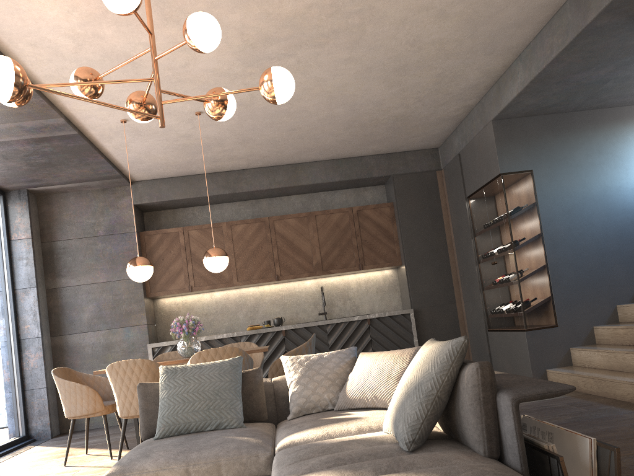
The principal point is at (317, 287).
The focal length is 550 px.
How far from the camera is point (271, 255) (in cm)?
724

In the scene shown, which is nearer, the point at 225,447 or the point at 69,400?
the point at 225,447

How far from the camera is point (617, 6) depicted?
12.1 ft

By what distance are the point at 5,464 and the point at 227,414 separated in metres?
3.26

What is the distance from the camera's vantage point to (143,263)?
16.3 ft

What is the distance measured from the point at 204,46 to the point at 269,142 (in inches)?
143

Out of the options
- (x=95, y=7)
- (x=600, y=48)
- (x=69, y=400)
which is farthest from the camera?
(x=69, y=400)

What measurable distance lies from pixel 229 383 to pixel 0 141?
12.0 ft

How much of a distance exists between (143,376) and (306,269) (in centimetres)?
343

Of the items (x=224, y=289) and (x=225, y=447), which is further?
(x=224, y=289)

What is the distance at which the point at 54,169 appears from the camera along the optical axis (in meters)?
6.09

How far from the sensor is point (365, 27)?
4.09 meters

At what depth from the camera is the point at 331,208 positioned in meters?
7.70

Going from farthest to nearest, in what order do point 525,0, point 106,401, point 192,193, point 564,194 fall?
point 192,193
point 564,194
point 106,401
point 525,0

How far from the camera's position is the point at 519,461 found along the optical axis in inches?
74.5

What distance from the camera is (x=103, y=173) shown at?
643 cm

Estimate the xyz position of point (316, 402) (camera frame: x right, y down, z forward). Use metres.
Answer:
(0.00, 0.69, 3.30)

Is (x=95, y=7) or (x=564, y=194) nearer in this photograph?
(x=95, y=7)

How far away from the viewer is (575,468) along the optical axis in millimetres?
2071

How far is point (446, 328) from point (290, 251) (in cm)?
228

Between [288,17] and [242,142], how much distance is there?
8.07 feet

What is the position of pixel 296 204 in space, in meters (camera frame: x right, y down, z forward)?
(-0.28, -1.18, 7.67)

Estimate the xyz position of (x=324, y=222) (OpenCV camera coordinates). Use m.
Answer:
(0.10, -0.88, 7.33)
